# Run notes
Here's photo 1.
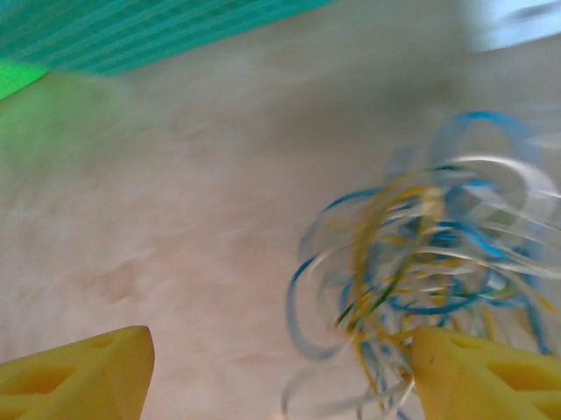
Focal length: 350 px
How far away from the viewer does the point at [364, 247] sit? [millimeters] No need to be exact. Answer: 146 mm
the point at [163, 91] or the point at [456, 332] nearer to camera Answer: the point at [456, 332]
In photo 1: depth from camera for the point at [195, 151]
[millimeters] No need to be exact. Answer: 204 mm
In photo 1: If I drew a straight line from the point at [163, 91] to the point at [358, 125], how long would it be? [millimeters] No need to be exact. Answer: 139 mm
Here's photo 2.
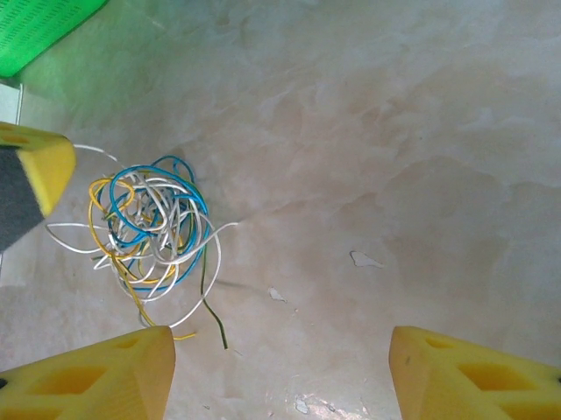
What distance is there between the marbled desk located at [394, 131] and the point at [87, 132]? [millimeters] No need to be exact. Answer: 302 mm
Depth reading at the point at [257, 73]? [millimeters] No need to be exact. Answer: 209 mm
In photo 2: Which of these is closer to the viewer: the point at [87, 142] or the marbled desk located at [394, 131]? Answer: the marbled desk located at [394, 131]
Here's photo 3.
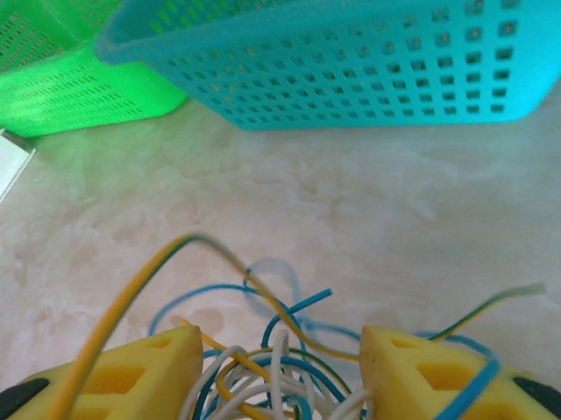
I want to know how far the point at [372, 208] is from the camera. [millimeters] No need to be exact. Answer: 192 mm
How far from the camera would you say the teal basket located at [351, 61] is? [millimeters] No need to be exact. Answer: 155 mm
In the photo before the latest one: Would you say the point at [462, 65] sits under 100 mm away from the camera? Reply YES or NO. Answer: NO
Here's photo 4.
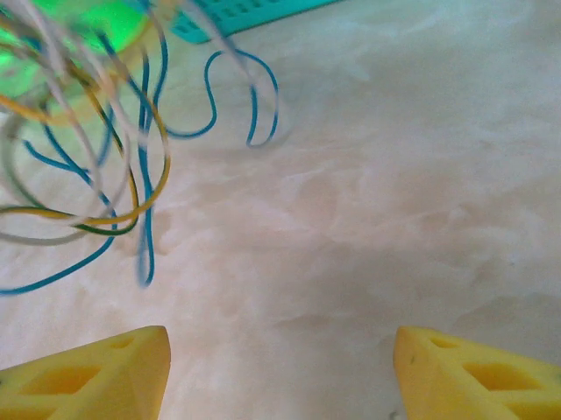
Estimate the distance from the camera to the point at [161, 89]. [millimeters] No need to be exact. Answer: 258 mm
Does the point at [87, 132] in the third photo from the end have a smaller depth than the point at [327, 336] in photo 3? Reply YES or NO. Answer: NO
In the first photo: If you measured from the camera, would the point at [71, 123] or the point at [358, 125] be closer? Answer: the point at [358, 125]
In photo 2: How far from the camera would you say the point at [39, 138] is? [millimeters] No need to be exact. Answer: 164 mm
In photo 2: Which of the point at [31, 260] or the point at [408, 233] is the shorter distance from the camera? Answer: the point at [408, 233]
